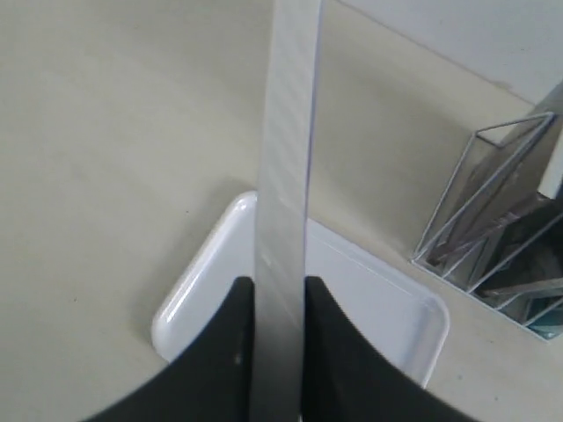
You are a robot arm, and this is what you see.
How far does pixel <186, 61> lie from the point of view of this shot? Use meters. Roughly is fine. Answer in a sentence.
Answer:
Pixel <186, 61> lies at roughly 0.55 meters from the camera.
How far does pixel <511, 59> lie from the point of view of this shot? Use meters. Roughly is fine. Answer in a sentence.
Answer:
Pixel <511, 59> lies at roughly 0.53 meters from the camera.
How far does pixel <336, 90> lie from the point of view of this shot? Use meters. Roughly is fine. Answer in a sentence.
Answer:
Pixel <336, 90> lies at roughly 0.55 meters from the camera.
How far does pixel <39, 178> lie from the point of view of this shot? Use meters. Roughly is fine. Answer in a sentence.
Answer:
Pixel <39, 178> lies at roughly 0.47 meters from the camera.
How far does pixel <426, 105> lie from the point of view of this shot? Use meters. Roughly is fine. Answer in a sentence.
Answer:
Pixel <426, 105> lies at roughly 0.55 meters from the camera.
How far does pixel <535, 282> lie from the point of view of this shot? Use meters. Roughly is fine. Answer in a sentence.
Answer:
Pixel <535, 282> lies at roughly 0.39 meters from the camera.
